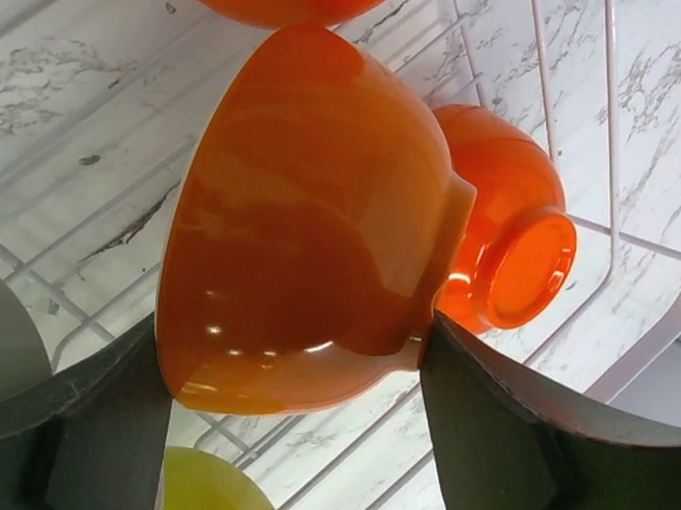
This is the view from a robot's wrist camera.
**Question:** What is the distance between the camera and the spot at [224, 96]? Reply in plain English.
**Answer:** From the lens, the spot at [224, 96] is about 112 millimeters away.

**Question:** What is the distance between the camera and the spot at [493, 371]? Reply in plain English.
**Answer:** From the lens, the spot at [493, 371] is about 99 millimeters away.

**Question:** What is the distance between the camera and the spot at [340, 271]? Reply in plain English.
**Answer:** From the lens, the spot at [340, 271] is about 116 millimeters away.

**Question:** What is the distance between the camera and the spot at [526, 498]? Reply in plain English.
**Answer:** From the lens, the spot at [526, 498] is about 78 millimeters away.

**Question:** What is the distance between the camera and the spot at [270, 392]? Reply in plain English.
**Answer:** From the lens, the spot at [270, 392] is about 122 millimeters away.

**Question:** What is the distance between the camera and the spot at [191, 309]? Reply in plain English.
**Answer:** From the lens, the spot at [191, 309] is about 113 millimeters away.

